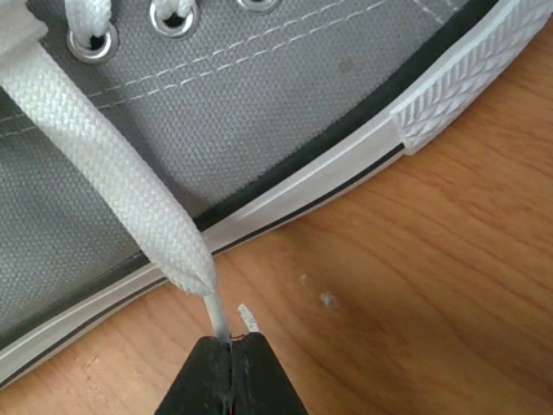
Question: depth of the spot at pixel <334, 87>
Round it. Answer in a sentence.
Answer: Looking through the camera, the spot at pixel <334, 87> is about 10 centimeters away.

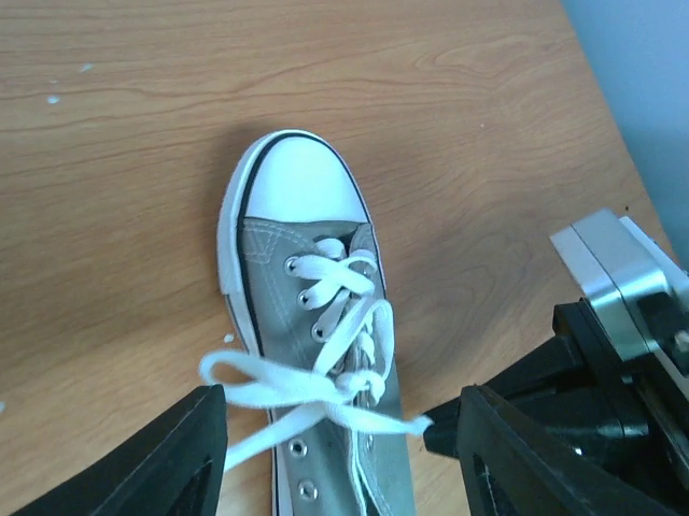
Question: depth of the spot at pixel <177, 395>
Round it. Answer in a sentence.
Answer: Looking through the camera, the spot at pixel <177, 395> is about 20 centimeters away.

